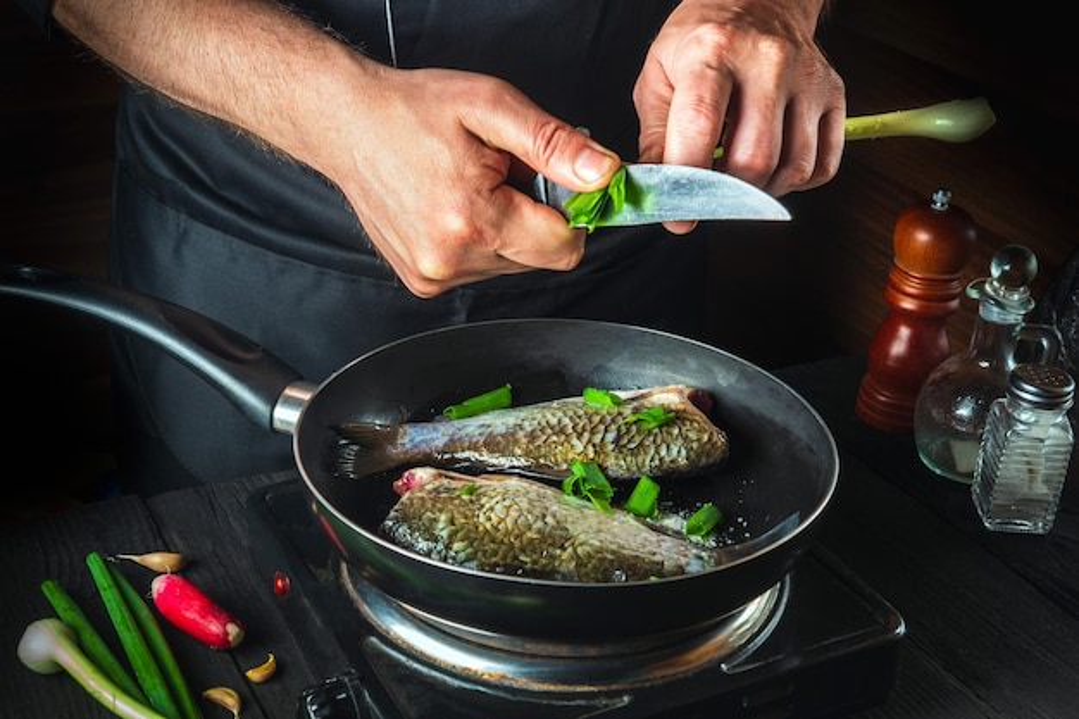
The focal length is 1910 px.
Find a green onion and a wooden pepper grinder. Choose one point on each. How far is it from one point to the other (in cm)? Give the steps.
Green onion: at (926, 123), depth: about 97.5 cm
Wooden pepper grinder: at (916, 309), depth: about 101.7 cm
Difference across the image: about 9.4 cm
Depth difference = 101.7 - 97.5 = 4.2 cm
Distance = sqrt(difference across the image^2 + depth difference^2) = sqrt(9.4^2 + 4.2^2) = 10.3 cm
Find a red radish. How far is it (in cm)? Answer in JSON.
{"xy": [195, 612], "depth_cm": 84.9}
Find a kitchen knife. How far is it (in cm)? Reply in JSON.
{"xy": [674, 195], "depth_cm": 83.5}
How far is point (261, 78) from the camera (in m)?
0.913
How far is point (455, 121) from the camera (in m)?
0.843
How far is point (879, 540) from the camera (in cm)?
93.9
